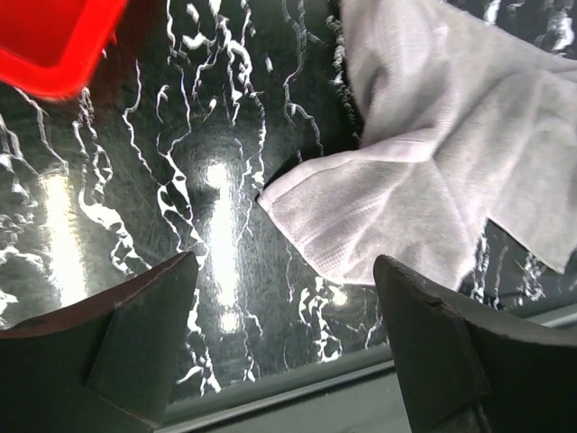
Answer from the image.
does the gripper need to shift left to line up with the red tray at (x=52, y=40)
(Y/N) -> Y
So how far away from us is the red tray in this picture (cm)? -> 23.5 cm
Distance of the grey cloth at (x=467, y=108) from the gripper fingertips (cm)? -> 32.9 cm
